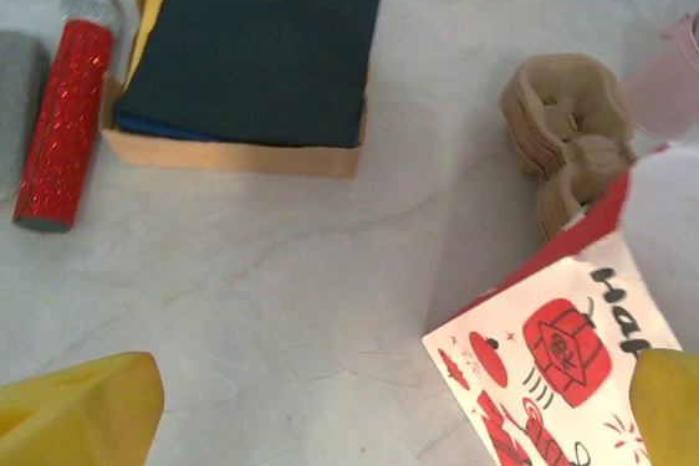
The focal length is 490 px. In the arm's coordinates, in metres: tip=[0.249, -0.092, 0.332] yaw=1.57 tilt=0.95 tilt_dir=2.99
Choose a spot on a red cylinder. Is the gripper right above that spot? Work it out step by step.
Red cylinder: at (62, 123)
Spot straight below the gripper: (303, 430)
Error right in the picture ~ -0.212 m
Error up in the picture ~ 0.219 m
Picture right, in the arm's axes = (cos(yaw), sin(yaw)) = (cos(1.57), sin(1.57)) = (0.001, 1.000)
Picture up, in the arm's axes = (-sin(yaw), cos(yaw)) = (-1.000, 0.001)
Move = error right * picture right + error up * picture up = -0.212 * (0.001, 1.000) + 0.219 * (-1.000, 0.001) = (-0.219, -0.212) m
New position = tip + move = (0.249, -0.092) + (-0.219, -0.212) = (0.030, -0.304) m
Length of the move = sqrt((-0.219)**2 + (-0.212)**2) = 0.305 m
Lined up (within 0.02 m)? 0.305 >= 0.02, so no
